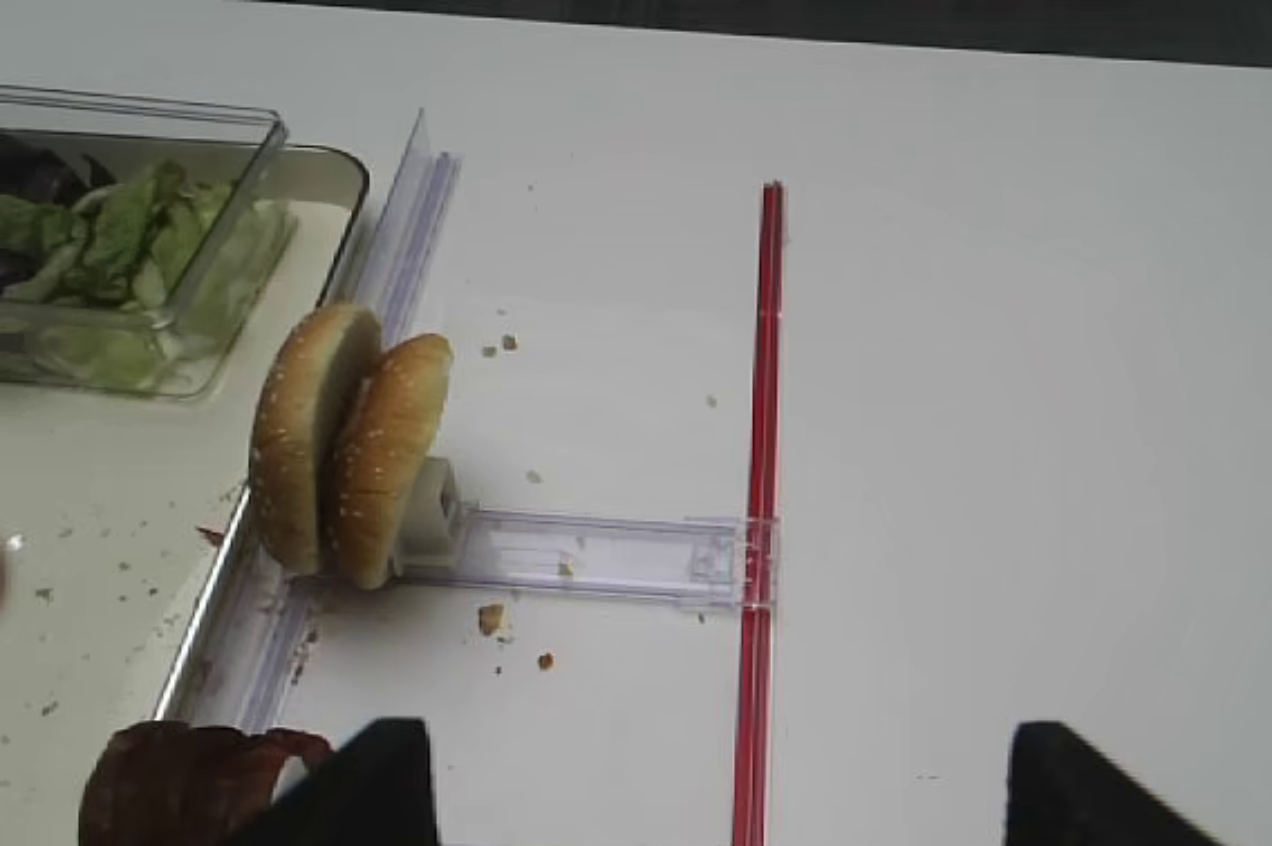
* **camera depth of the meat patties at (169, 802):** 11.1 inches.
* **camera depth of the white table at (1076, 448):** 17.9 inches.
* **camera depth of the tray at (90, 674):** 14.6 inches.
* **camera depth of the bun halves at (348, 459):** 13.3 inches.
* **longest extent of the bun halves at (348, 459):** 3.2 inches.
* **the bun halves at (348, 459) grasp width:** 1.0 inches.
